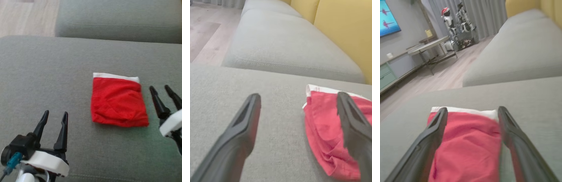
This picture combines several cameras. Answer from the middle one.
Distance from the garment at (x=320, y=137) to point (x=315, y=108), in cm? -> 4.8 cm
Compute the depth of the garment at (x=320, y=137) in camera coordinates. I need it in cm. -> 25.8 cm
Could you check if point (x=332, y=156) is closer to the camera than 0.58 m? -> Yes
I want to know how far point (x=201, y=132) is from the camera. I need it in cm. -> 28.9 cm
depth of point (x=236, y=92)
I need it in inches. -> 15.6 in
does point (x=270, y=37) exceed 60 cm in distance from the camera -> Yes
